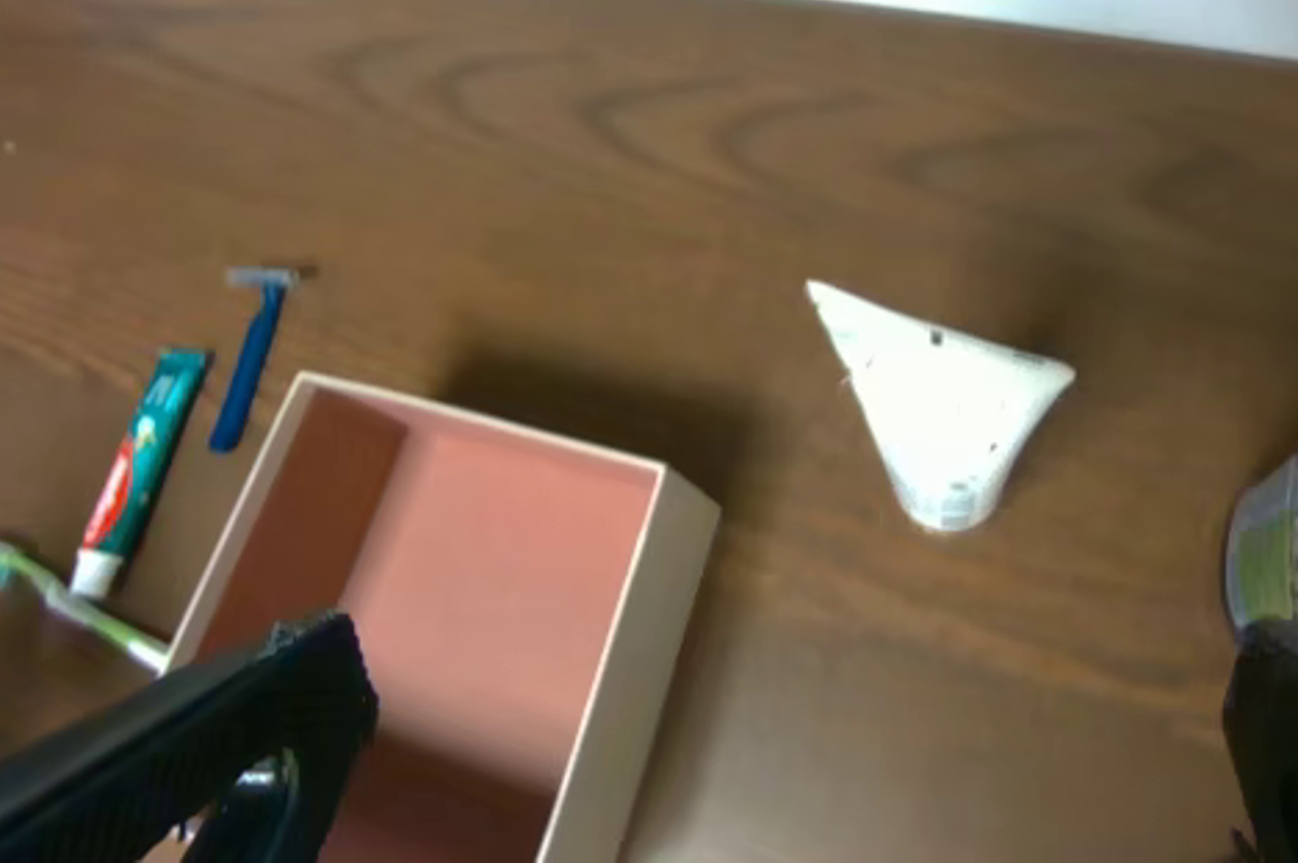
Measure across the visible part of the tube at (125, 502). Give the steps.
Real span ≈ 14.7 cm
Endpoints: (89, 596), (186, 349)
Apparent span = √((186 − 89)² + (596 − 349)²) = 265 px
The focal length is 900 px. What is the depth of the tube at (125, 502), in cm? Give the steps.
Distance from the camera = focal length × real span / apparent span = 900 × 14.7 / 265 = 49.9 cm
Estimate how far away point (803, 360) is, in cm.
47.2
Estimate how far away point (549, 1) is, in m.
0.592
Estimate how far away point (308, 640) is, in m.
0.086
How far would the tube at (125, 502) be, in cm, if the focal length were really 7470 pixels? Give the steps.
Distance from the camera = focal length × real span / apparent span = 7470 × 14.7 / 265 = 414.4 cm
